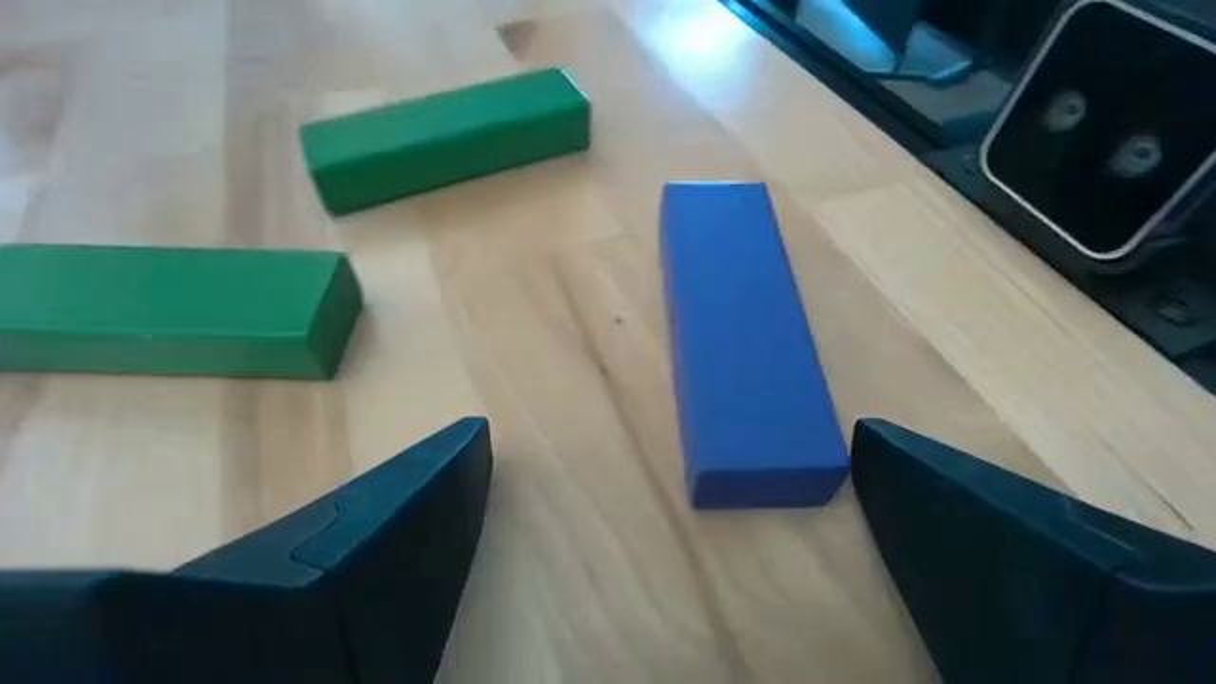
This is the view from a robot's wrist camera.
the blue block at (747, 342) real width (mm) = 26
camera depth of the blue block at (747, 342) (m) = 0.11
